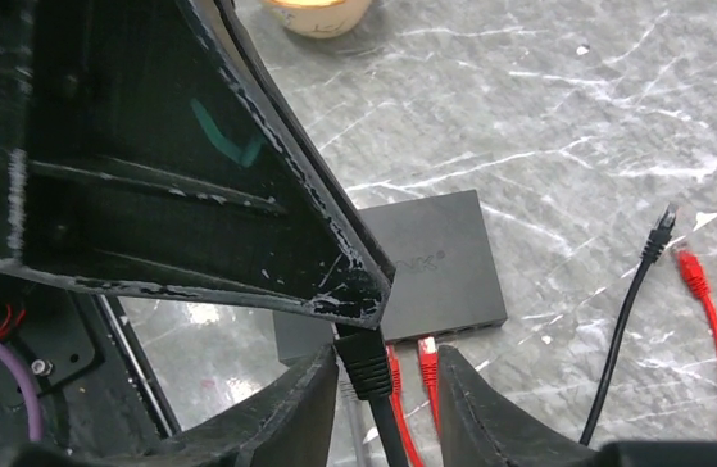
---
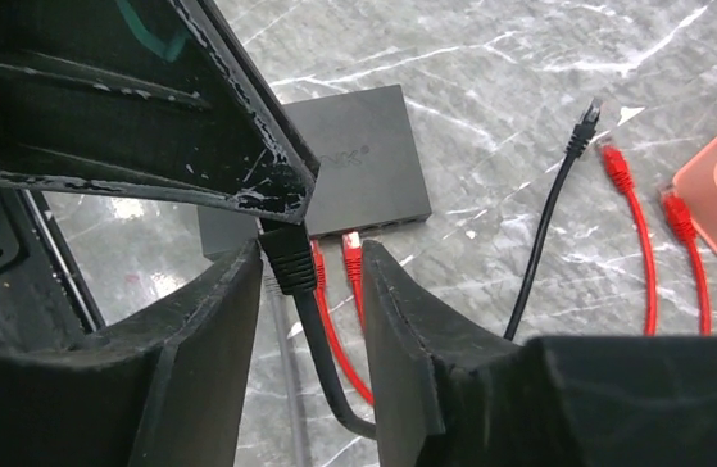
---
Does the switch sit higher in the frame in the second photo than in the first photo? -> yes
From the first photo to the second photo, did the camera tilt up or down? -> down
